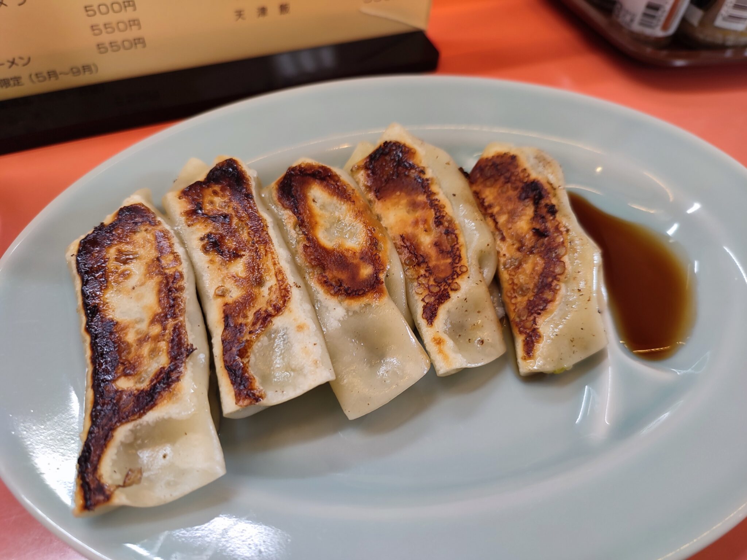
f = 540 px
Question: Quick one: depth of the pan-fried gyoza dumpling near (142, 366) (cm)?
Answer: 14.5 cm

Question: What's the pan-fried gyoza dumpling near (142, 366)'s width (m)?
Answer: 0.032 m

